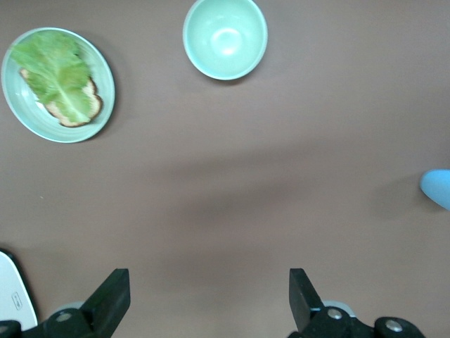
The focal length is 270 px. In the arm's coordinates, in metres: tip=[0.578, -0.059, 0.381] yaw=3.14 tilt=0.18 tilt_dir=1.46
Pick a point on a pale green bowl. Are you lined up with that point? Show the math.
Pale green bowl: pixel (223, 31)
Spot straight below the gripper: (225, 152)
Error right in the picture: about 0.003 m
Error up in the picture: about 0.218 m
Picture right, in the arm's axes = (cos(yaw), sin(yaw)) = (cos(3.14), sin(3.14)) = (-1.000, 0.002)
Picture up, in the arm's axes = (-sin(yaw), cos(yaw)) = (-0.002, -1.000)
Move = error right * picture right + error up * picture up = 0.003 * (-1.000, 0.002) + 0.218 * (-0.002, -1.000) = (-0.003, -0.218) m
Goal = tip + move = (0.578, -0.059) + (-0.003, -0.218) = (0.575, -0.277) m
Distance to move = sqrt((-0.003)^2 + (-0.218)^2) = 0.218 m
Lined up (within 0.02 m)? 0.218 >= 0.02, so no
